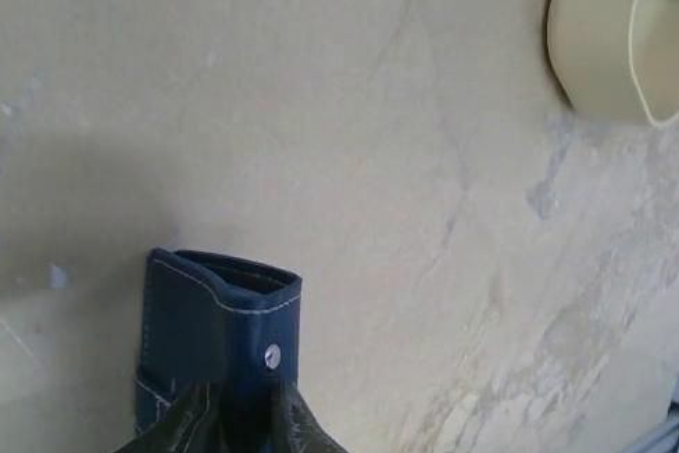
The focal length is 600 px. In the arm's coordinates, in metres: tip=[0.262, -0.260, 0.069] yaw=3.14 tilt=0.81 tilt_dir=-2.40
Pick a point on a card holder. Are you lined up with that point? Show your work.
Card holder: pixel (211, 320)
Spot straight below the gripper: (169, 346)
Offset right in the image: about -0.006 m (measured parallel to the ground, though from here the point appears right of the landing spot)
Offset up in the image: about 0.020 m
Image right, in the arm's axes = (cos(yaw), sin(yaw)) = (cos(3.14), sin(3.14)) = (-1.000, 0.002)
Image up, in the arm's axes = (-sin(yaw), cos(yaw)) = (-0.002, -1.000)
Move = offset right * image right + offset up * image up = -0.006 * (-1.000, 0.002) + 0.020 * (-0.002, -1.000) = (0.006, -0.020) m
New position = tip + move = (0.262, -0.260) + (0.006, -0.020) = (0.268, -0.280) m
Length of the move = sqrt(0.006^2 + (-0.020)^2) = 0.021 m
Lined up (within 0.02 m)? 0.021 >= 0.02, so no
